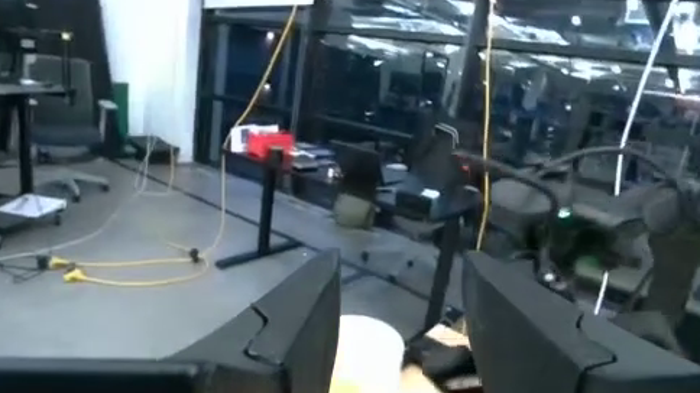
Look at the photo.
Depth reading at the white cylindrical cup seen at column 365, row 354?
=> 0.54 metres
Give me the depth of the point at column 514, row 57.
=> 3.72 metres
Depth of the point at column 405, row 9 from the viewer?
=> 4.08 metres
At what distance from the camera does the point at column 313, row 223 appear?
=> 4.17 metres
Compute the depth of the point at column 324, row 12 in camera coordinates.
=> 4.46 metres
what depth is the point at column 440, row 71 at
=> 4.00 metres
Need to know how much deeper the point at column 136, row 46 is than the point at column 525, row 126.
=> 1.15 metres
